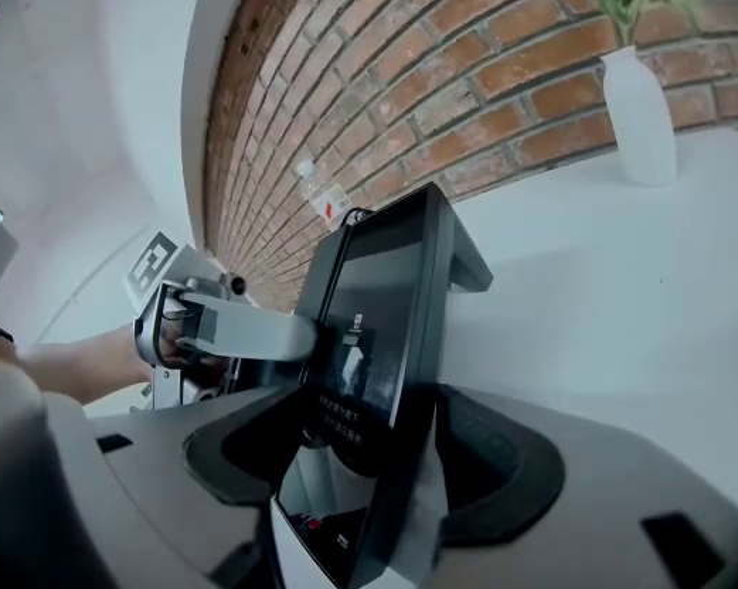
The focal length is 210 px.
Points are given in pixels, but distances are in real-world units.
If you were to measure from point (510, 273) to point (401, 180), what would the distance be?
29.4 cm

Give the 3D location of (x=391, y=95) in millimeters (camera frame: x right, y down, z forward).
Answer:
(42, -350, 290)

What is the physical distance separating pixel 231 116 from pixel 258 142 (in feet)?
0.522

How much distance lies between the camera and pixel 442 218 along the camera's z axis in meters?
0.113

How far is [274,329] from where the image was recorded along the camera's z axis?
4.30 inches

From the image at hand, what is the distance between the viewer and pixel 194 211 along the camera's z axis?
111.7 cm

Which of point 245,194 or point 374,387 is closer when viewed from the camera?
point 374,387

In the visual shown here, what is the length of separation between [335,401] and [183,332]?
0.115 m

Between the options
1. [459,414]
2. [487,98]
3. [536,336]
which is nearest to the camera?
[459,414]

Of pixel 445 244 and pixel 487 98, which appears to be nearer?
pixel 445 244

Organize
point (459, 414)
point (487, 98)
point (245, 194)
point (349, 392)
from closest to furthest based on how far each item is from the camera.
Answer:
1. point (459, 414)
2. point (349, 392)
3. point (487, 98)
4. point (245, 194)

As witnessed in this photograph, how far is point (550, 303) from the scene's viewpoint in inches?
7.41

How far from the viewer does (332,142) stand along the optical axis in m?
0.424

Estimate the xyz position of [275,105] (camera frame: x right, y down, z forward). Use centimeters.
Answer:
(-24.1, -48.7, 40.9)

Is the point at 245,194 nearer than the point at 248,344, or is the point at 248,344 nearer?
the point at 248,344

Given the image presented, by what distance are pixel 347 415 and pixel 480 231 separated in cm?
31.4

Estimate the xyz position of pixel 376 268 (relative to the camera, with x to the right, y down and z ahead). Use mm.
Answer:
(4, -15, 120)

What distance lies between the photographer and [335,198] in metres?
0.377

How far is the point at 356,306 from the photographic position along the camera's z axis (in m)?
0.120

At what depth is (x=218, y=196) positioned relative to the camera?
3.189 ft

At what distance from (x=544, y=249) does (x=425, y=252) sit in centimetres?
21.4

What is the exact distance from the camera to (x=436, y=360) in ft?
0.342

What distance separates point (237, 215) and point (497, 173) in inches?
47.06
